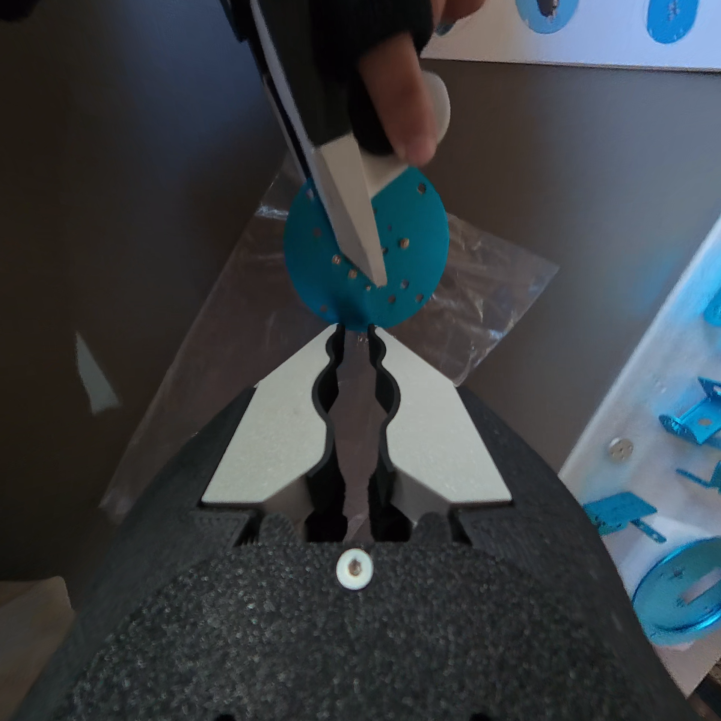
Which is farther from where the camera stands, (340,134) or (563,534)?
(340,134)

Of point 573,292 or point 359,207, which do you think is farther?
point 573,292

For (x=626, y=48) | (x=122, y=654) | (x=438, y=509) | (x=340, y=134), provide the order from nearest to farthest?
(x=122, y=654)
(x=438, y=509)
(x=340, y=134)
(x=626, y=48)

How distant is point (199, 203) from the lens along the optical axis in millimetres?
177

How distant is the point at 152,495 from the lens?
0.064m

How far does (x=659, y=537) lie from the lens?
0.241 meters

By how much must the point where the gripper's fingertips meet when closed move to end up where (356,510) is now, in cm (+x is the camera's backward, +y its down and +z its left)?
(-8.3, 13.2, 0.2)

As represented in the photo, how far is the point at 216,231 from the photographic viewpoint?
181 mm

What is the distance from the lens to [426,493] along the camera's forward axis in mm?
66

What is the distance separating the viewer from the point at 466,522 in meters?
0.060

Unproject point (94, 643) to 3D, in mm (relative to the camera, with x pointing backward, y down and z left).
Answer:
(-45, 42, 40)

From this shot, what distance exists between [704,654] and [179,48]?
691mm

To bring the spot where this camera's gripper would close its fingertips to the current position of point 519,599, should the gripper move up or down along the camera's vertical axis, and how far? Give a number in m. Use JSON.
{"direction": "down", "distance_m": 0.052}

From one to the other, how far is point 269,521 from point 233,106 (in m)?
0.211

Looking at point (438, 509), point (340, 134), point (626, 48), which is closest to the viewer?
point (438, 509)

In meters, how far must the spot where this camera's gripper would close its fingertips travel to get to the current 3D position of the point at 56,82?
0.203

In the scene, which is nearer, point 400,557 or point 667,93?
point 400,557

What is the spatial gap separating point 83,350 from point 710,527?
0.526 meters

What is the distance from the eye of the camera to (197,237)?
0.181 metres

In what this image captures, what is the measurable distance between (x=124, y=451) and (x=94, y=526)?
0.063 m

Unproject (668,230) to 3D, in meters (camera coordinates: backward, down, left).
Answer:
(-0.214, -0.092, -0.218)

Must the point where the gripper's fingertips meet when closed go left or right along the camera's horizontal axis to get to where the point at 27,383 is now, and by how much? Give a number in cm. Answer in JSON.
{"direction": "left", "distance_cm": 20.5}

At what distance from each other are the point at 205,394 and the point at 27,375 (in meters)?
0.103

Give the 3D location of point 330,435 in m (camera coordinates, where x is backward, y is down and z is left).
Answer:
(-0.079, 0.020, 0.008)

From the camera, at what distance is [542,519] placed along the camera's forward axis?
0.198ft

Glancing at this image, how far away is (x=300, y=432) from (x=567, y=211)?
23.1 cm

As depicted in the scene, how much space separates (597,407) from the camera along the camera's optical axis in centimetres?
24.2
